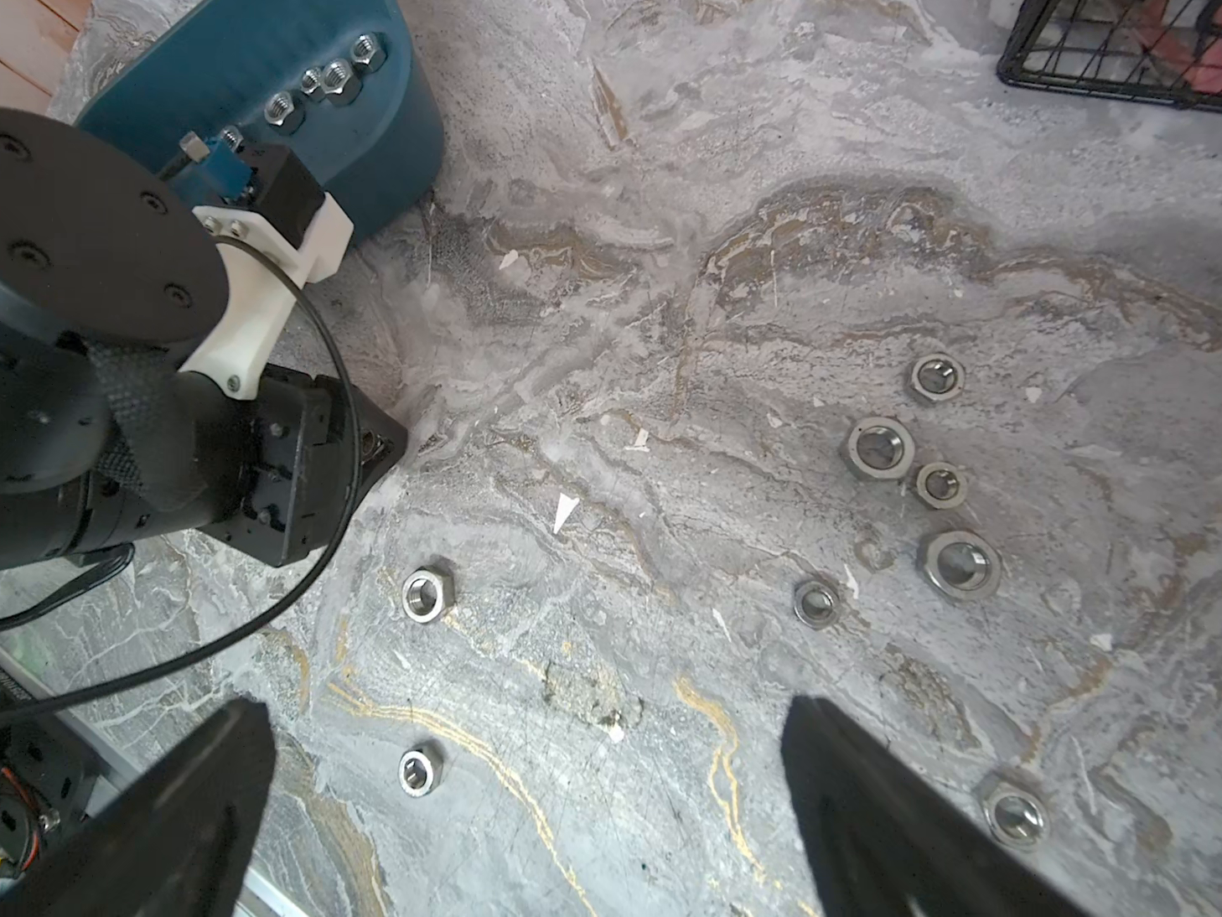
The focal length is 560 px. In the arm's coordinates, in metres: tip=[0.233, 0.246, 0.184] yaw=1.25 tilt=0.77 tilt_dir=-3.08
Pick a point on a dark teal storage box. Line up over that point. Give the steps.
Dark teal storage box: at (298, 6)
Where the gripper would land: (665, 619)
Offset right in the picture ≈ -0.207 m
Offset up in the picture ≈ 0.343 m
Picture right, in the arm's axes = (cos(yaw), sin(yaw)) = (cos(1.25), sin(1.25)) = (0.315, 0.949)
Picture up, in the arm's axes = (-sin(yaw), cos(yaw)) = (-0.949, 0.315)
Move = offset right × picture right + offset up × picture up = -0.207 × (0.315, 0.949) + 0.343 × (-0.949, 0.315) = (-0.391, -0.088) m
New position = tip + move = (0.233, 0.246) + (-0.391, -0.088) = (-0.158, 0.158) m
Length of the move = √((-0.391)² + (-0.088)²) = 0.401 m
Lined up already (within 0.02 m)? 0.401 ≥ 0.02, so no
